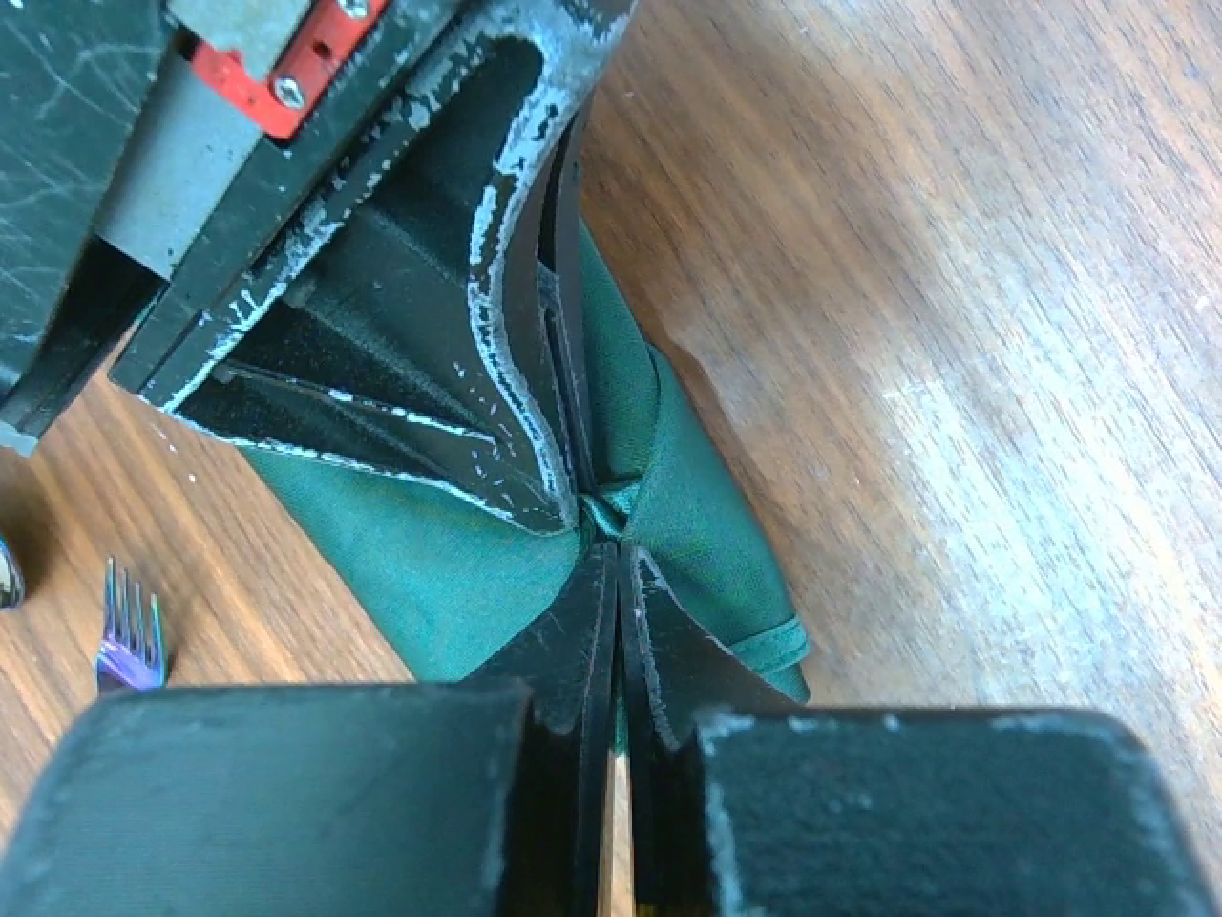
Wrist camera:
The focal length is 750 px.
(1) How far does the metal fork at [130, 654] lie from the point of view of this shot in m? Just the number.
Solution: 0.216
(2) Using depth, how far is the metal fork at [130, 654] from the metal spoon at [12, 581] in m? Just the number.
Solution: 0.041
